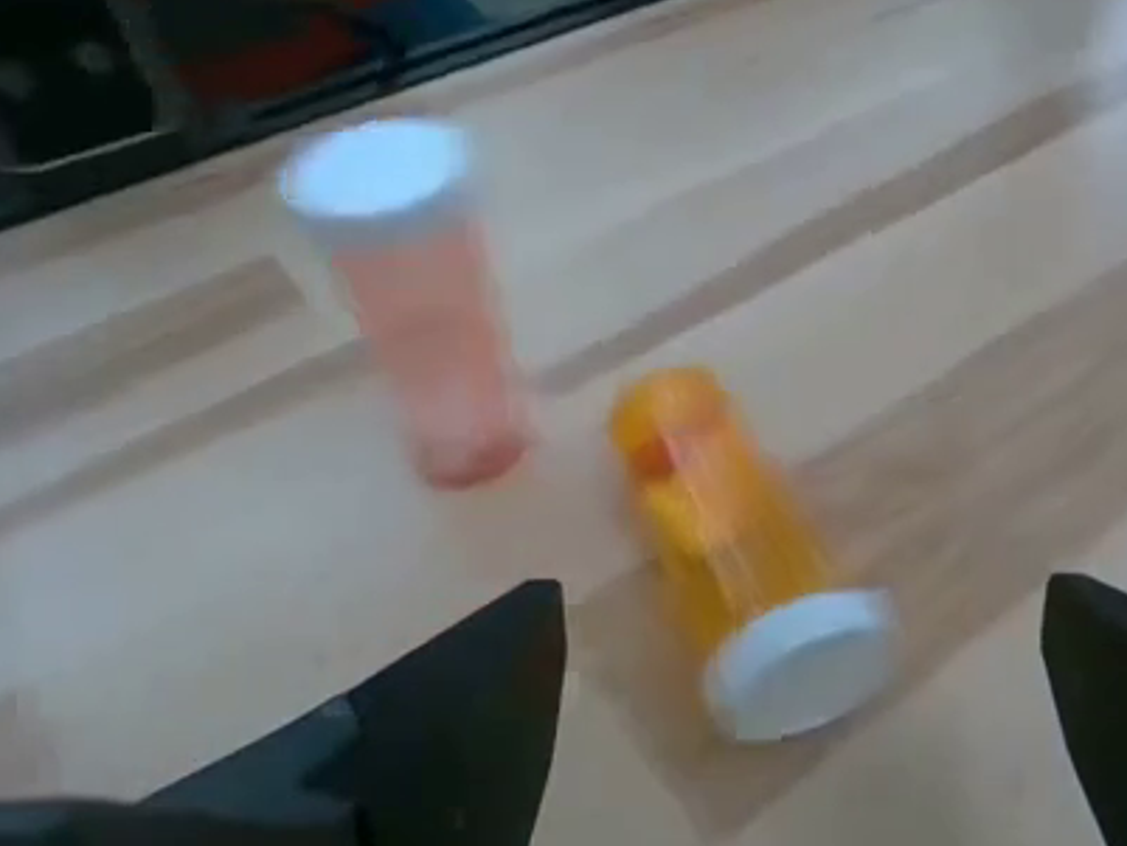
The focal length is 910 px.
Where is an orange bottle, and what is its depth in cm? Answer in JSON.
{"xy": [720, 526], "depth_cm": 14.1}
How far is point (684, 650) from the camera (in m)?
0.151
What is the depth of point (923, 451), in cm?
18.0
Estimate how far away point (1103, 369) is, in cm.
19.4
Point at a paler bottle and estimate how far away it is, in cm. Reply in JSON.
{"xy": [417, 307], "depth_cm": 13.9}
